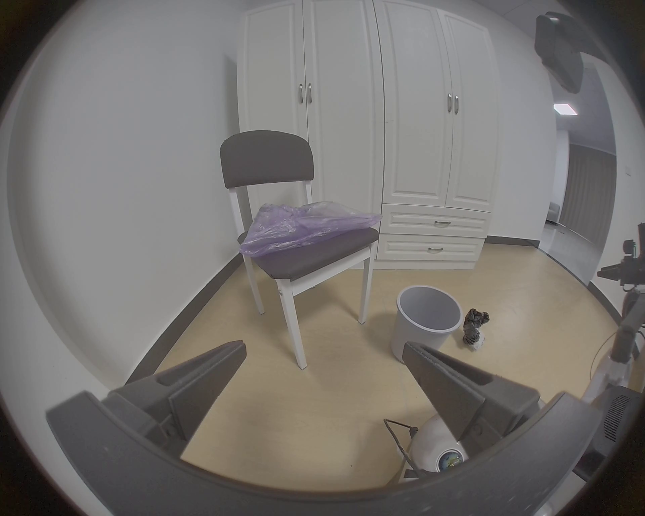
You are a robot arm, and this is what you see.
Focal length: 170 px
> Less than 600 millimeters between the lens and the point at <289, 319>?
Yes
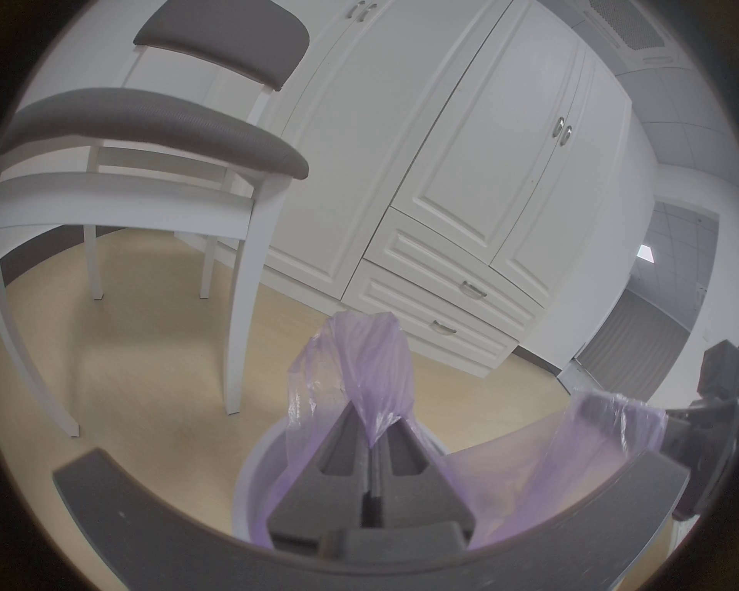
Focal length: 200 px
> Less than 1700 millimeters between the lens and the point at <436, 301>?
Yes
